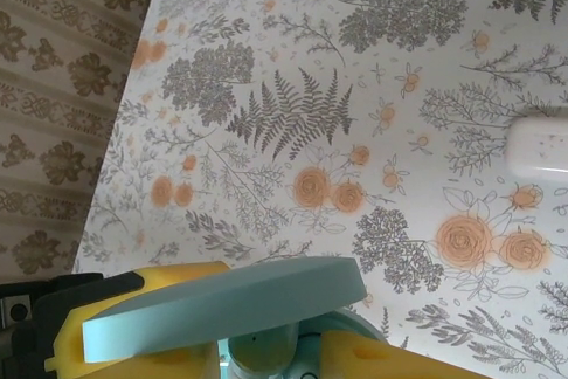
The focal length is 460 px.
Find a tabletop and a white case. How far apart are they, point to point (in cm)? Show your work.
Tabletop: pixel (272, 27), depth: about 51.5 cm
White case: pixel (553, 147), depth: about 30.9 cm
Difference in the image plane: about 24.0 cm
Depth difference = 51.5 - 30.9 = 20.6 cm
Distance = sqrt(difference in the image plane^2 + depth difference^2) = sqrt(24.0^2 + 20.6^2) = 31.6 cm
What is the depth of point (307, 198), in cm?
44.3
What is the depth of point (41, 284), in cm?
16.6
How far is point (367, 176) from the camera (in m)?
0.411
